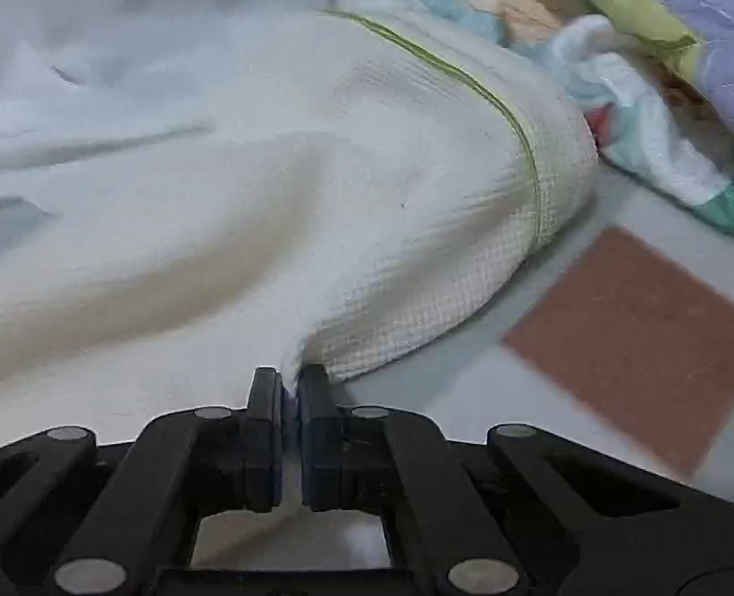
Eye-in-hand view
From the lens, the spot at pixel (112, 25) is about 28 cm away.
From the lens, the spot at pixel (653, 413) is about 20 cm away.
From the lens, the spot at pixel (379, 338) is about 21 cm away.
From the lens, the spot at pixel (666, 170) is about 25 cm away.
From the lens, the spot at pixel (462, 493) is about 8 cm away.
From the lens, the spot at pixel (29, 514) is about 7 cm away.
